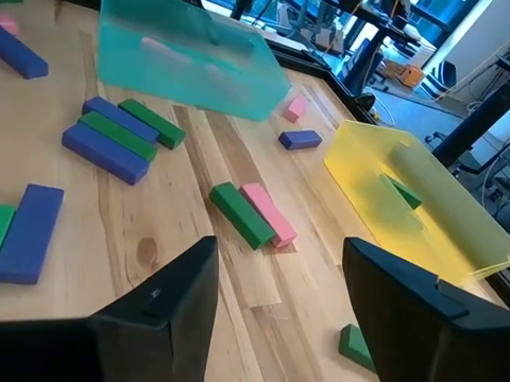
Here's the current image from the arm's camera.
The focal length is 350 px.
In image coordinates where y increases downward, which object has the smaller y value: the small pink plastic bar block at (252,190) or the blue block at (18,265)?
the small pink plastic bar block

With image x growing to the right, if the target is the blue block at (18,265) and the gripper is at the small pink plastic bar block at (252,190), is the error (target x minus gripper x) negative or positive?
negative

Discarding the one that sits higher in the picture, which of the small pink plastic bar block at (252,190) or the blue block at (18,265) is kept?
the blue block

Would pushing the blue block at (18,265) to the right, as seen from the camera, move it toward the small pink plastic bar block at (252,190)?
yes

